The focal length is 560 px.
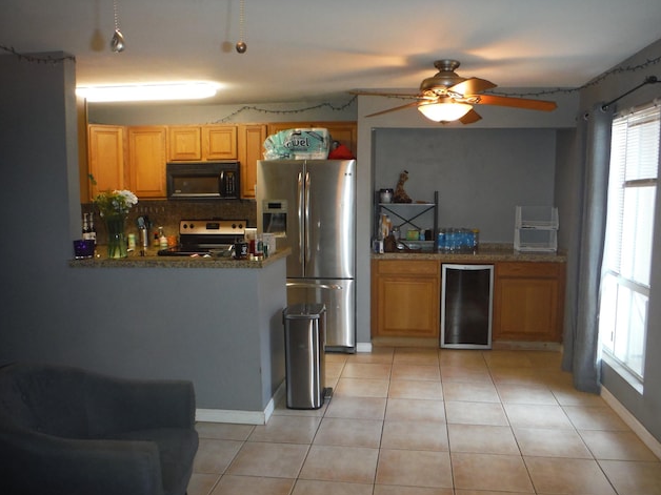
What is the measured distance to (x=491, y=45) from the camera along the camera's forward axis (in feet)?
11.3

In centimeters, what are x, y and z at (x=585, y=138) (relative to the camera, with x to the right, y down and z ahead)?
(197, -85, 433)

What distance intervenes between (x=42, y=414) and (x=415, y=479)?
1.79 m

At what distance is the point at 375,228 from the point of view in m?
5.71

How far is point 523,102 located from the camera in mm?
3438

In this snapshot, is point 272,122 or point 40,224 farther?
point 272,122

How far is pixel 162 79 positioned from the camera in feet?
14.8

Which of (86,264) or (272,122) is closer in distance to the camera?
(86,264)

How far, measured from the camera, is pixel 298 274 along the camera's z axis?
5.11 m

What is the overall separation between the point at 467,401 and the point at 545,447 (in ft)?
2.52

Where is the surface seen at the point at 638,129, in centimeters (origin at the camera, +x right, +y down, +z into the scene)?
(201, -77, 366)

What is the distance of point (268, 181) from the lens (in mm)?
5090

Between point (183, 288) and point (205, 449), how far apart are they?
982mm

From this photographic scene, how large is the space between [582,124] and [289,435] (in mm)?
3184

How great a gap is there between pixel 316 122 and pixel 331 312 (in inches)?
75.5

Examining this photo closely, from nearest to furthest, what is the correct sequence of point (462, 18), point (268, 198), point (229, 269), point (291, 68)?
point (462, 18) < point (229, 269) < point (291, 68) < point (268, 198)

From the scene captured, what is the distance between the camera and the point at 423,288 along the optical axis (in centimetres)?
524

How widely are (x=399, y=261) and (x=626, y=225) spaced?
197 cm

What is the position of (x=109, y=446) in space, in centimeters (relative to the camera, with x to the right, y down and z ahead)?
(-76, 69, 193)

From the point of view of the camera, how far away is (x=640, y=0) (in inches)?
104

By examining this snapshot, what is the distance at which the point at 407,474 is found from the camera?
116 inches

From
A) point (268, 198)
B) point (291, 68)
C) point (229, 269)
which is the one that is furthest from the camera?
point (268, 198)

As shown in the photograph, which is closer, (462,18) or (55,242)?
(462,18)
